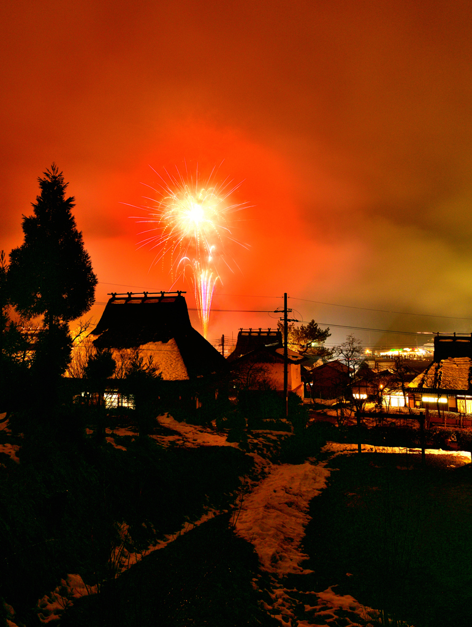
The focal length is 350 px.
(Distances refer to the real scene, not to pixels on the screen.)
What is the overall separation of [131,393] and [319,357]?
176 feet

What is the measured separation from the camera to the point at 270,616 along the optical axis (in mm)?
5957

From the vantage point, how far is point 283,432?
22.8m

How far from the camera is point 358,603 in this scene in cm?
633

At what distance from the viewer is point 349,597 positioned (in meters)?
6.49

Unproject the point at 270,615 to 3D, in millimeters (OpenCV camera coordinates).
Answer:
(597, 5210, 5988)

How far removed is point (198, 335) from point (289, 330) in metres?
35.6

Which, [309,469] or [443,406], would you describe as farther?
[443,406]

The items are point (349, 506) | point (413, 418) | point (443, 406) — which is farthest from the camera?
point (443, 406)

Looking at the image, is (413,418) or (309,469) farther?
(413,418)

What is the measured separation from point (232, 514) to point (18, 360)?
7997 mm

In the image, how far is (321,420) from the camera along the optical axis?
2873 cm

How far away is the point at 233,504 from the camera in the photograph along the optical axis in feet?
37.9

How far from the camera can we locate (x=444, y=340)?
141 feet

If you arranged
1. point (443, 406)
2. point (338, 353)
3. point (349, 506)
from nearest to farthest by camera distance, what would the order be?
point (349, 506) < point (443, 406) < point (338, 353)

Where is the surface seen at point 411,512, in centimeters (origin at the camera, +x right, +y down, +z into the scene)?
(520, 593, 1033)

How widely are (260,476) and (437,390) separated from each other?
2359cm

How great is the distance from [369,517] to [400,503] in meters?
1.69

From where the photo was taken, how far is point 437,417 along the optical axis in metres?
29.4

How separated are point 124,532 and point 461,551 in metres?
7.80

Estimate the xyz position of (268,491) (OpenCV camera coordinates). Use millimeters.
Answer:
(1191, 6591, 12867)

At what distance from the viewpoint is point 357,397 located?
39156 mm

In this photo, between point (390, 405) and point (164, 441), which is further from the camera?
point (390, 405)
